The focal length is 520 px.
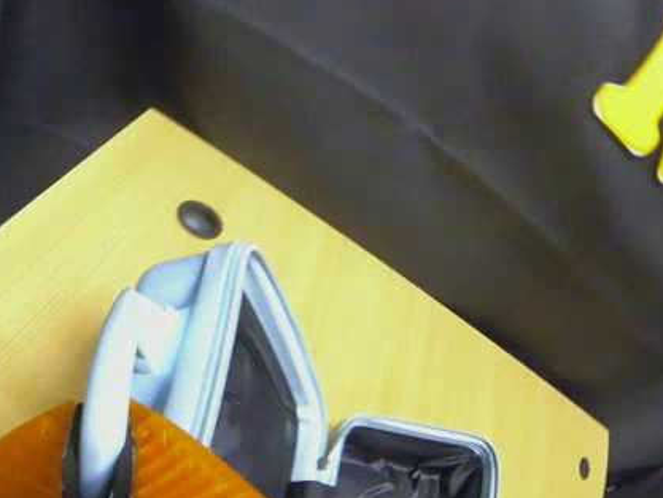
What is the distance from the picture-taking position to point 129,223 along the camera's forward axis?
452 millimetres

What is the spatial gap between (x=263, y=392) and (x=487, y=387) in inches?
16.27

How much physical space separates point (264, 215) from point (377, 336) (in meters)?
0.21

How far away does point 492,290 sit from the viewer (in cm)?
70.5

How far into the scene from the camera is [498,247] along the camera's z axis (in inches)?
25.92

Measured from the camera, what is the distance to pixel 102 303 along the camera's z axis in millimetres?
377

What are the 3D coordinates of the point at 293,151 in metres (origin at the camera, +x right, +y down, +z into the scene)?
(-0.044, -0.132, 0.610)

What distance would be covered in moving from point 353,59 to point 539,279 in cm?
41.5

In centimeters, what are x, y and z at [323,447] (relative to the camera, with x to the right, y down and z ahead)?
(0.7, 16.3, 35.3)

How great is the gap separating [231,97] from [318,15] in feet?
0.51

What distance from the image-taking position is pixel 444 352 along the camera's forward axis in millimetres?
638

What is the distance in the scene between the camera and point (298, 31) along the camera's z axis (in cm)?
51.1

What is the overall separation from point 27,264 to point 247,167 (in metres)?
0.34

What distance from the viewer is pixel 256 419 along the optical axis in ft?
1.13

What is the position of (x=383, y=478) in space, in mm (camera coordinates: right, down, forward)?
(71, 238, 440)

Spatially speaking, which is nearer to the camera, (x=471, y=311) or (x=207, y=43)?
(x=207, y=43)

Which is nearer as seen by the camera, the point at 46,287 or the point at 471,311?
the point at 46,287

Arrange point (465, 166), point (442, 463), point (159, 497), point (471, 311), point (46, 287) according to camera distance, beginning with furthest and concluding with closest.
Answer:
point (471, 311), point (465, 166), point (442, 463), point (46, 287), point (159, 497)

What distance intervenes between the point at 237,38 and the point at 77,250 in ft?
1.06

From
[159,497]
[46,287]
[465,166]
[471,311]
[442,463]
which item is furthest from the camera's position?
[471,311]

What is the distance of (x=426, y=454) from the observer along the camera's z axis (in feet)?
1.47

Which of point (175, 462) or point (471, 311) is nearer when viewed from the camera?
point (175, 462)

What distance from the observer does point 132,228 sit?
0.45 metres
